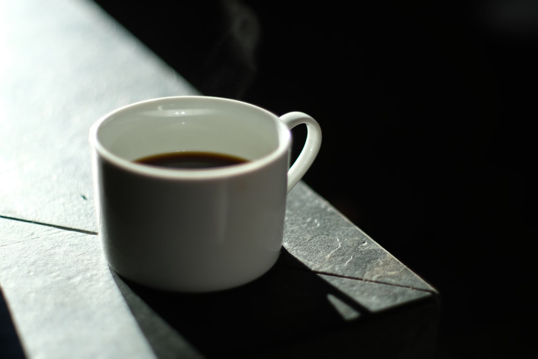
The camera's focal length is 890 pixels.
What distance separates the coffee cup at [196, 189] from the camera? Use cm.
Close to 34.2cm.

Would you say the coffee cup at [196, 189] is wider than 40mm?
Yes

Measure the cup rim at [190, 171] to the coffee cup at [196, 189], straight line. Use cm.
0.7cm or so.

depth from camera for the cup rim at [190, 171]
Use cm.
Maybe 34.1cm.

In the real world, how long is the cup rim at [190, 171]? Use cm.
It's about 7.8cm long.

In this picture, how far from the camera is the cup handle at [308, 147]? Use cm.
Maybe 40.7cm.

